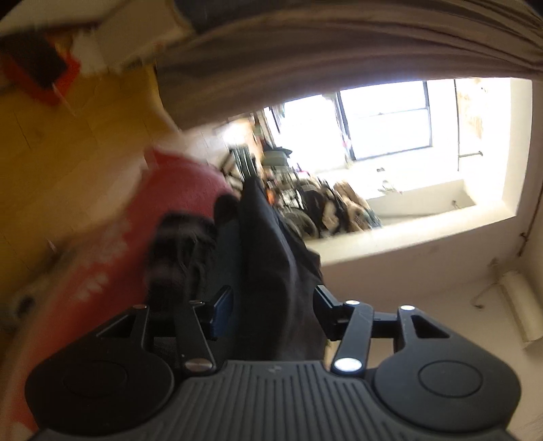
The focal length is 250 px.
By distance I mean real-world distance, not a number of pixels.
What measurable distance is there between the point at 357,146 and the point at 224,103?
90.53 inches

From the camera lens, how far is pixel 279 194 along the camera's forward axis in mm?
2098

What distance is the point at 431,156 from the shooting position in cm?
271.4

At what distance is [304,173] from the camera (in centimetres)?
232.7

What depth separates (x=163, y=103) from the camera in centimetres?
108.0

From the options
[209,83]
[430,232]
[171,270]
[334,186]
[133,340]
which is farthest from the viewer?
[334,186]

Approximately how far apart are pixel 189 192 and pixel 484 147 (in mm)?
3113

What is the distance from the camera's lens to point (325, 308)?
10.7cm

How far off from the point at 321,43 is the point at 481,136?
2.411 meters

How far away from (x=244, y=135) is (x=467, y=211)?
2.218 metres

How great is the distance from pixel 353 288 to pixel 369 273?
202 millimetres

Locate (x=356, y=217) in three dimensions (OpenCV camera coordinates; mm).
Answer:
(691, -143, 2064)

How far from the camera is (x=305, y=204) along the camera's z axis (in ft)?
6.761

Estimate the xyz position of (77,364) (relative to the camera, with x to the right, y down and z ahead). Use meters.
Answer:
(-0.058, 0.038, 0.050)

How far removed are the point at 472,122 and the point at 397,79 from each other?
205.3 centimetres

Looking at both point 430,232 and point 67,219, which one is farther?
point 430,232

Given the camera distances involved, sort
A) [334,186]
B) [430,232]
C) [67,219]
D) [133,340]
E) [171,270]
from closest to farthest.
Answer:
[133,340]
[171,270]
[67,219]
[430,232]
[334,186]

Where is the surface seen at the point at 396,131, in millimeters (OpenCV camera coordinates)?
(1539, -1310, 2749)

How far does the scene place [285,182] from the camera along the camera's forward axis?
6.875ft

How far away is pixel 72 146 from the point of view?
0.571 meters

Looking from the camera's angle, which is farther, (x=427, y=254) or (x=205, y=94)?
(x=427, y=254)

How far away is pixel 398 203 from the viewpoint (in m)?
2.562

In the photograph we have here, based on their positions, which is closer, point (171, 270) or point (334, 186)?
point (171, 270)
